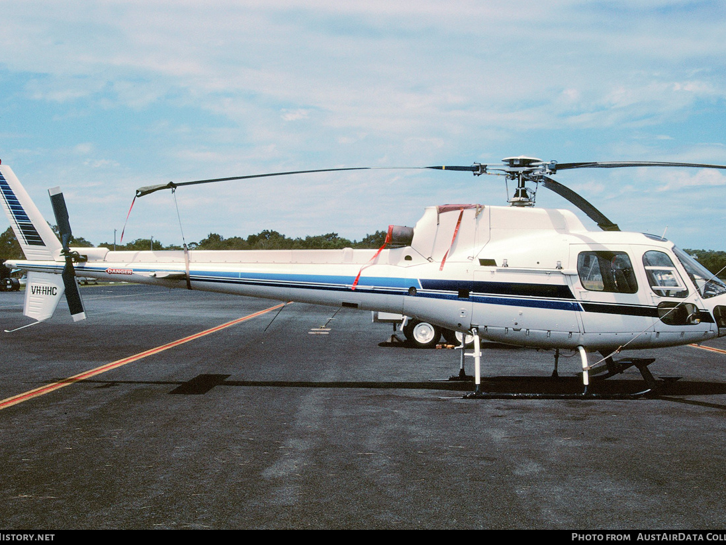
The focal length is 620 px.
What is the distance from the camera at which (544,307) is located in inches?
476

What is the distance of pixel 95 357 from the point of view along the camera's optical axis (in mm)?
17020

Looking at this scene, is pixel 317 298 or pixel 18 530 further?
pixel 317 298

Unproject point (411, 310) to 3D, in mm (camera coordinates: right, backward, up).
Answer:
(996, -12669, -767)

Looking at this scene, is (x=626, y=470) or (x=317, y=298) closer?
(x=626, y=470)

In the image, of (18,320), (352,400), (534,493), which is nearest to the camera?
(534,493)

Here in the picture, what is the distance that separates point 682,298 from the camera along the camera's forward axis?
12040 millimetres

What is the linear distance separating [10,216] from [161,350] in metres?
6.40

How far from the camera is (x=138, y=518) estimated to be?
18.9 ft

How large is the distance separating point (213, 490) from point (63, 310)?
109 ft

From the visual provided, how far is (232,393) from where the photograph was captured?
12029 millimetres

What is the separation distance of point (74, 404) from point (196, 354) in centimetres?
678

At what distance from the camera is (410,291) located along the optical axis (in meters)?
12.6

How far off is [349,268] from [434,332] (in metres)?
7.09

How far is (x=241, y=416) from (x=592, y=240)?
7.41 metres

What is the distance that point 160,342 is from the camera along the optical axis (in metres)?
20.9

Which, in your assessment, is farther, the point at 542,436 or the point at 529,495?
the point at 542,436

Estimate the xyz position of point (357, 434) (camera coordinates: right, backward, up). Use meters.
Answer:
(-0.08, -8.94, -2.31)

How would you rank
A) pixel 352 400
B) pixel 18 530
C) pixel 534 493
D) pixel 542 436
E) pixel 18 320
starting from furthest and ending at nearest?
pixel 18 320, pixel 352 400, pixel 542 436, pixel 534 493, pixel 18 530

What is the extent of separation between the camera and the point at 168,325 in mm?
27379

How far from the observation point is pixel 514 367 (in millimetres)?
15591

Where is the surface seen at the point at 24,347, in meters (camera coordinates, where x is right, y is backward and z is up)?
(-10.18, -18.93, -2.27)

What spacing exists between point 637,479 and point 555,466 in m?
0.91
